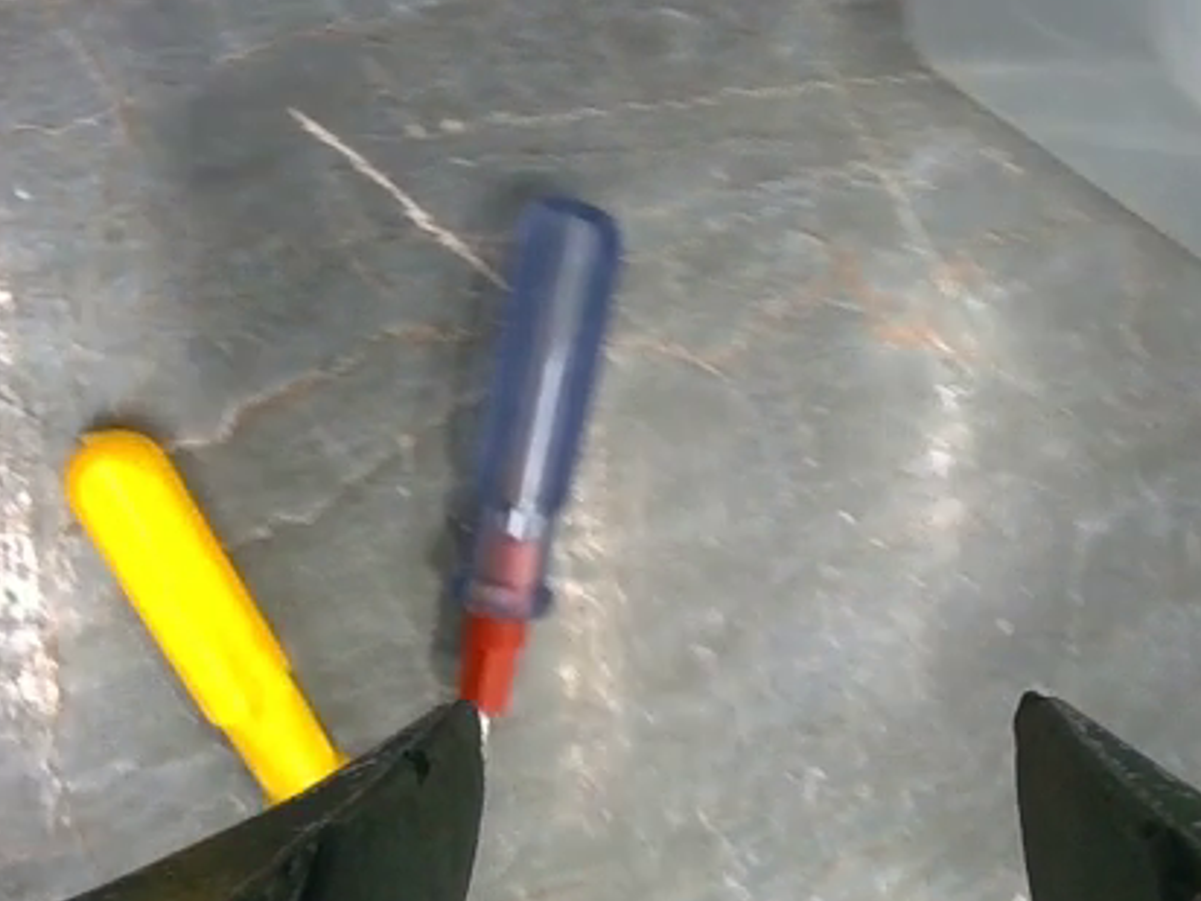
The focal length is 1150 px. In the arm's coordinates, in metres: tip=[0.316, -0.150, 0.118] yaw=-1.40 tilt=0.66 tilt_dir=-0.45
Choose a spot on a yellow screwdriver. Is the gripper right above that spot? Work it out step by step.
Yellow screwdriver: pixel (135, 502)
Going straight down, the gripper lands at: (560, 540)
Error right in the picture ≈ -0.074 m
Error up in the picture ≈ 0.016 m
Picture right, in the arm's axes = (cos(yaw), sin(yaw)) = (cos(-1.40), sin(-1.40)) = (0.170, -0.985)
Picture up, in the arm's axes = (-sin(yaw), cos(yaw)) = (0.985, 0.170)
Move = error right × picture right + error up × picture up = -0.074 × (0.170, -0.985) + 0.016 × (0.985, 0.170) = (0.003, 0.076) m
Goal = tip + move = (0.316, -0.150) + (0.003, 0.076) = (0.319, -0.074) m
Length of the move = √(0.003² + 0.076²) = 0.076 m
Lined up (within 0.02 m)? 0.076 ≥ 0.02, so no
